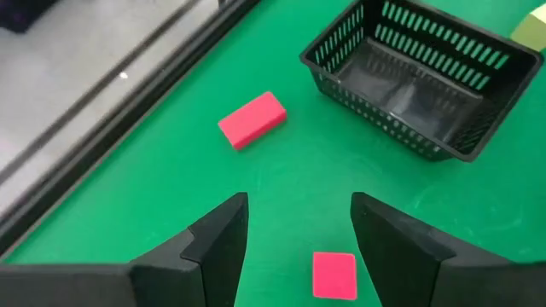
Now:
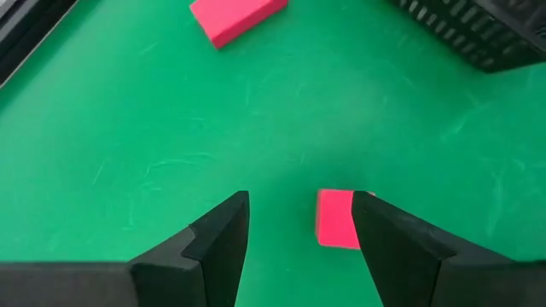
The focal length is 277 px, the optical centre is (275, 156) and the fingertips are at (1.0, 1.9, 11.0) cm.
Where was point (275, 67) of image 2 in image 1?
[278, 162]
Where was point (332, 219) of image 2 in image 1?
[325, 277]
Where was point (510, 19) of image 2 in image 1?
[428, 131]
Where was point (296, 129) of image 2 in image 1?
[295, 207]
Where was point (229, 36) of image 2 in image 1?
[246, 141]
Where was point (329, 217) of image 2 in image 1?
[323, 275]
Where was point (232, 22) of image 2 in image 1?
[248, 132]
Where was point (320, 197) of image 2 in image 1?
[315, 259]
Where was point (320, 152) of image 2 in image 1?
[314, 224]
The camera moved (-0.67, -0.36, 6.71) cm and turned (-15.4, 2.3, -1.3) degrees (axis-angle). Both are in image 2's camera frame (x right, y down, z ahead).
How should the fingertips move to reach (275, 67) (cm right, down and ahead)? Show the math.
Match in image 1: (278, 162)
Lens distortion: small
Without the rotation = (278, 162) rotated by (15.4, -2.3, 1.3) degrees = (267, 86)
Shift in y = 86 - 67 = 19 px
Pixels from centre = 86 - 156 = -70 px
Depth = (focal length · move down - pixels from centre · move ahead) / shift = (277 · (-0.36) - (-70) · 6.71) / 19 = (-99.72 - (-469.7)) / 19 = 369.98 / 19 = 19.5 cm
Right of the camera = (x - centre x) · depth / focal length = (275 - 275) · 19.5 / 277 = 0.0 cm
Down from the camera = (y - centre y) · depth / focal length = (67 - 156) · 19.5 / 277 = -6.3 cm
From the fingertips = (right, down, depth) - fingertips = (0.0, -6.3, 19.5) - (1.0, 1.9, 11.0) = (-1.0, -8.2, 8.5) cm
Between the fingers? no
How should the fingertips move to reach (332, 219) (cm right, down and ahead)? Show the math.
Match in image 1: (325, 277)
Lens distortion: small
Without the rotation = (325, 277) rotated by (15.4, -2.3, 1.3) degrees = (309, 196)
Shift in x = 309 - 332 = -23 px
Pixels from centre = 309 - 275 = 34 px
Depth = (focal length · move right - pixels from centre · move ahead) / shift = (277 · (-0.67) - 34 · 6.71) / (-23) = (-185.59 - 228.14) / (-23) = -413.73 / (-23) = 18.0 cm
Right of the camera = (x - centre x) · depth / focal length = (332 - 275) · 18.0 / 277 = 3.7 cm
Down from the camera = (y - centre y) · depth / focal length = (219 - 156) · 18.0 / 277 = 4.1 cm
From the fingertips = (right, down, depth) - fingertips = (3.7, 4.1, 18.0) - (1.0, 1.9, 11.0) = (2.7, 2.2, 7.0) cm
Between the fingers? no
